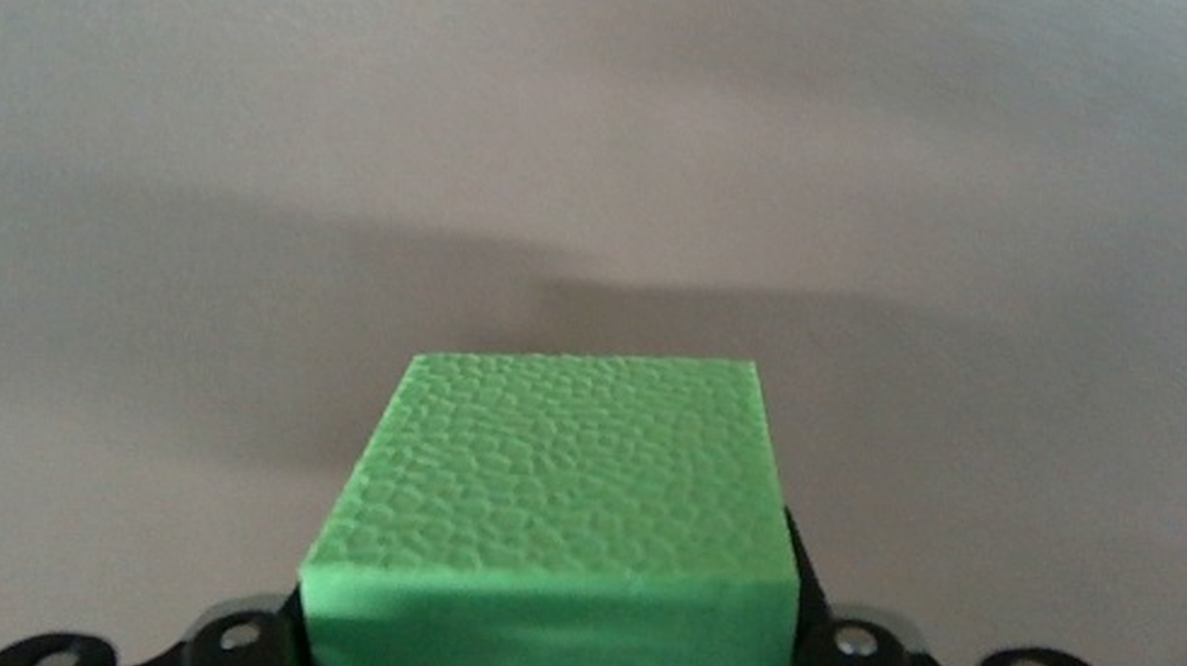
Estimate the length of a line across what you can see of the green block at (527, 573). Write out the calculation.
Real size ≈ 6.1 cm
Edge pixels: (301, 573), (795, 573)
Size in the image = 795 - 301 = 494 px
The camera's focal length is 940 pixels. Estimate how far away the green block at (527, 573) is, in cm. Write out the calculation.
Distance from the camera = focal length × real size / size in the image = 940 × 6.1 / 494 = 11.6 cm
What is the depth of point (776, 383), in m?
0.232
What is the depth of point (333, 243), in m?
0.220
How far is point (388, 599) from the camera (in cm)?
11.5
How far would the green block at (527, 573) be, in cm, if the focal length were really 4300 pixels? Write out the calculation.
Distance from the camera = focal length × real size / size in the image = 4300 × 6.1 / 494 = 53.1 cm
